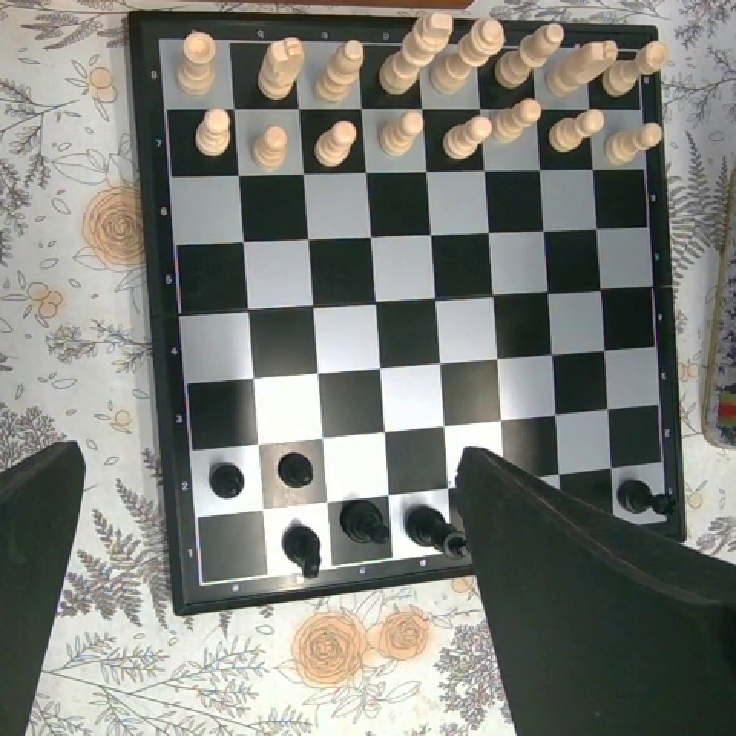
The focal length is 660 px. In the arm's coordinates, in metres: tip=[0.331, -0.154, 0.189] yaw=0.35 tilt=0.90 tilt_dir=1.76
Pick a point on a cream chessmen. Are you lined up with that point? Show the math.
Cream chessmen: at (638, 68)
Spot straight below the gripper: (207, 419)
Offset right in the image ≈ 0.216 m
Offset up in the image ≈ 0.177 m
Image right, in the arm's axes = (cos(yaw), sin(yaw)) = (cos(0.35), sin(0.35)) = (0.939, 0.343)
Image up, in the arm's axes = (-sin(yaw), cos(yaw)) = (-0.343, 0.939)
Move = offset right × image right + offset up × image up = 0.216 × (0.939, 0.343) + 0.177 × (-0.343, 0.939) = (0.142, 0.240) m
Target = tip + move = (0.331, -0.154) + (0.142, 0.240) = (0.473, 0.086) m
Length of the move = √(0.142² + 0.240²) = 0.279 m
Lined up (within 0.02 m)? 0.279 ≥ 0.02, so no
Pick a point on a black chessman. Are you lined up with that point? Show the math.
Black chessman: at (430, 529)
Spot straight below the gripper: (207, 419)
Offset right in the image ≈ 0.106 m
Offset up in the image ≈ -0.054 m
Image right, in the arm's axes = (cos(yaw), sin(yaw)) = (cos(0.35), sin(0.35)) = (0.939, 0.343)
Image up, in the arm's axes = (-sin(yaw), cos(yaw)) = (-0.343, 0.939)
Move = offset right × image right + offset up × image up = 0.106 × (0.939, 0.343) + (-0.054) × (-0.343, 0.939) = (0.118, -0.014) m
Target = tip + move = (0.331, -0.154) + (0.118, -0.014) = (0.449, -0.168) m
Length of the move = √(0.118² + (-0.014)²) = 0.119 m
Lined up (within 0.02 m)? 0.119 ≥ 0.02, so no
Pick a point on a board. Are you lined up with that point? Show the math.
Board: at (411, 302)
Spot straight below the gripper: (207, 419)
Offset right in the image ≈ 0.101 m
Offset up in the image ≈ 0.057 m
Image right, in the arm's axes = (cos(yaw), sin(yaw)) = (cos(0.35), sin(0.35)) = (0.939, 0.343)
Image up, in the arm's axes = (-sin(yaw), cos(yaw)) = (-0.343, 0.939)
Move = offset right × image right + offset up × image up = 0.101 × (0.939, 0.343) + 0.057 × (-0.343, 0.939) = (0.075, 0.088) m
Target = tip + move = (0.331, -0.154) + (0.075, 0.088) = (0.406, -0.066) m
Length of the move = √(0.075² + 0.088²) = 0.116 m
Lined up (within 0.02 m)? 0.116 ≥ 0.02, so no
